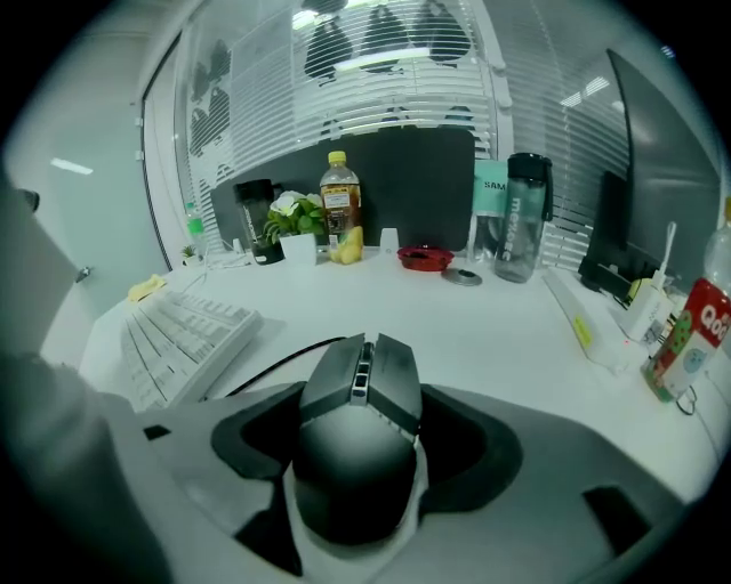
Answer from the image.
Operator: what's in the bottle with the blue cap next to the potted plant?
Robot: the bottle next to the plant has a yellow cap, not a blue one, and it looks like it holds a brown drink.
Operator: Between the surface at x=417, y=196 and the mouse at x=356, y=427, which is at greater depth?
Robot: surface at x=417, y=196
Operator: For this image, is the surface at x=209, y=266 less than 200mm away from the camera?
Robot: no
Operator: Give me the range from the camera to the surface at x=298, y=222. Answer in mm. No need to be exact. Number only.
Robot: 276
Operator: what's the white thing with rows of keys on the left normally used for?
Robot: typing on a computer
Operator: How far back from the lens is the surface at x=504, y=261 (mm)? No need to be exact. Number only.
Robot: 232
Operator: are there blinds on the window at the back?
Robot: yes, there are horizontal blinds behind the desk.
